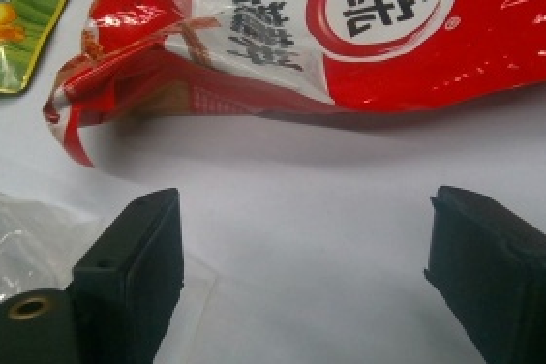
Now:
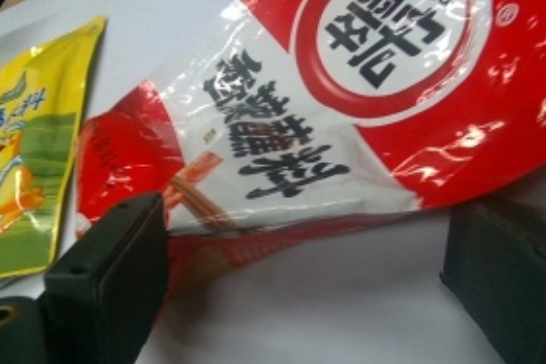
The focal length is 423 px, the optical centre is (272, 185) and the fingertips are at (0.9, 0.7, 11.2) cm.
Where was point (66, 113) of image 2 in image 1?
out of view
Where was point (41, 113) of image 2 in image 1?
out of view
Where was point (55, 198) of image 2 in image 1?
[35, 40]
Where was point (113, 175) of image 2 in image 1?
[131, 6]
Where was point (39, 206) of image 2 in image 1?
[19, 41]
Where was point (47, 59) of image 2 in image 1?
out of view
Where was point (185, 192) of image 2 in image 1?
[186, 29]
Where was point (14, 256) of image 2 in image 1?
out of view
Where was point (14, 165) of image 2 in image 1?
out of view
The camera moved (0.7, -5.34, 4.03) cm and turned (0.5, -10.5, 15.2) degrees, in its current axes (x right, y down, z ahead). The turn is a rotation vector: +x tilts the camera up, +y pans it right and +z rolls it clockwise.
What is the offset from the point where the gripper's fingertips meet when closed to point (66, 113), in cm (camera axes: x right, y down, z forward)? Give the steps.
Match in image 1: out of view, so can't triangulate
Estimated depth ≈ 24.8 cm
Right of the camera = (x - centre x) × depth / focal length = (66 - 272) × 24.8 / 423 = -12.1 cm
Down from the camera = (y - centre y) × depth / focal length = (113 - 185) × 24.8 / 423 = -4.2 cm
Offset = (right, down, depth) - fingertips = (-12.1, -4.2, 24.8) - (0.9, 0.7, 11.2) = (-13.0, -4.9, 13.6) cm
Would the fingertips close on that exact spot? no
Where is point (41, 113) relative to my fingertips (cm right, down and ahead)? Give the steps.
Match in image 1: out of view, so can't triangulate
Estimated depth ≈ 24.5 cm
Right of the camera = (x - centre x) × depth / focal length = (41 - 272) × 24.5 / 423 = -13.4 cm
Down from the camera = (y - centre y) × depth / focal length = (113 - 185) × 24.5 / 423 = -4.2 cm
Offset = (right, down, depth) - fingertips = (-13.4, -4.2, 24.5) - (0.9, 0.7, 11.2) = (-14.3, -4.9, 13.3) cm
Would the fingertips close on that exact spot? no
